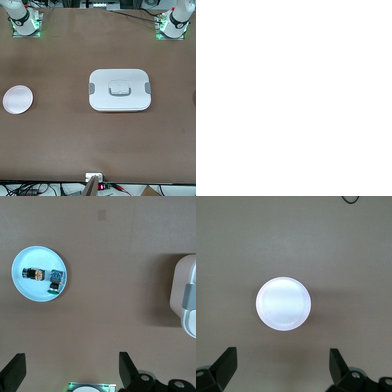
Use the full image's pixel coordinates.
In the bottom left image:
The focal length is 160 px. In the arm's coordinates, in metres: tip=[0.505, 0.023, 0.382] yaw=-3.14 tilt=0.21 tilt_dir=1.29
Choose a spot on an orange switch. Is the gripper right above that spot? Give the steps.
Orange switch: at (32, 273)
Going straight down, the gripper lands at: (86, 280)
Offset right in the picture: about -0.172 m
Offset up in the picture: about 0.031 m
Picture right, in the arm's axes = (cos(yaw), sin(yaw)) = (cos(-3.14), sin(-3.14)) = (-1.000, -0.002)
Picture up, in the arm's axes = (-sin(yaw), cos(yaw)) = (0.002, -1.000)
Move = offset right * picture right + offset up * picture up = -0.172 * (-1.000, -0.002) + 0.031 * (0.002, -1.000) = (0.172, -0.031) m
New position = tip + move = (0.505, 0.023) + (0.172, -0.031) = (0.677, -0.008) m
Distance to move = sqrt(0.172^2 + (-0.031)^2) = 0.175 m
Lined up (within 0.02 m)? 0.175 >= 0.02, so no
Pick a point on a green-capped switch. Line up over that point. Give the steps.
Green-capped switch: at (55, 282)
Going straight down, the gripper lands at: (86, 280)
Offset right in the picture: about -0.100 m
Offset up in the picture: about 0.000 m
Picture right, in the arm's axes = (cos(yaw), sin(yaw)) = (cos(-3.14), sin(-3.14)) = (-1.000, -0.002)
Picture up, in the arm's axes = (-sin(yaw), cos(yaw)) = (0.002, -1.000)
Move = offset right * picture right + offset up * picture up = -0.100 * (-1.000, -0.002) + 0.000 * (0.002, -1.000) = (0.100, 0.000) m
New position = tip + move = (0.505, 0.023) + (0.100, 0.000) = (0.605, 0.023) m
Distance to move = sqrt(0.100^2 + 0.000^2) = 0.100 m
Lined up before moving (within 0.02 m)? 0.100 >= 0.02, so no
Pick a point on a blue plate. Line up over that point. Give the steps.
Blue plate: at (35, 291)
Going straight down, the gripper lands at: (86, 280)
Offset right in the picture: about -0.179 m
Offset up in the picture: about -0.033 m
Picture right, in the arm's axes = (cos(yaw), sin(yaw)) = (cos(-3.14), sin(-3.14)) = (-1.000, -0.002)
Picture up, in the arm's axes = (-sin(yaw), cos(yaw)) = (0.002, -1.000)
Move = offset right * picture right + offset up * picture up = -0.179 * (-1.000, -0.002) + (-0.033) * (0.002, -1.000) = (0.179, 0.033) m
New position = tip + move = (0.505, 0.023) + (0.179, 0.033) = (0.684, 0.056) m
Distance to move = sqrt(0.179^2 + 0.033^2) = 0.182 m
Lined up before moving (within 0.02 m)? 0.182 >= 0.02, so no
